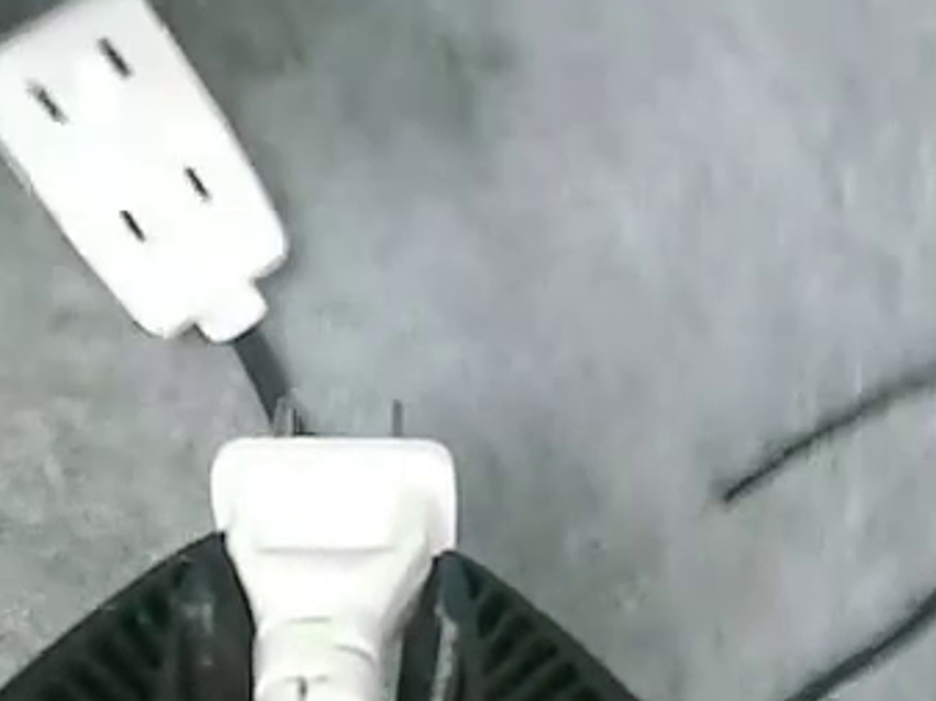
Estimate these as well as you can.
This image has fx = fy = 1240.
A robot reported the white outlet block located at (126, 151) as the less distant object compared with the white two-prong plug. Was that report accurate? no
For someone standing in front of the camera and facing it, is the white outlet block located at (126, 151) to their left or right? right
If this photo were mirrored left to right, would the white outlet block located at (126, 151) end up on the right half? yes
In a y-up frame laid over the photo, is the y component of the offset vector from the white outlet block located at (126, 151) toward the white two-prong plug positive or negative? negative
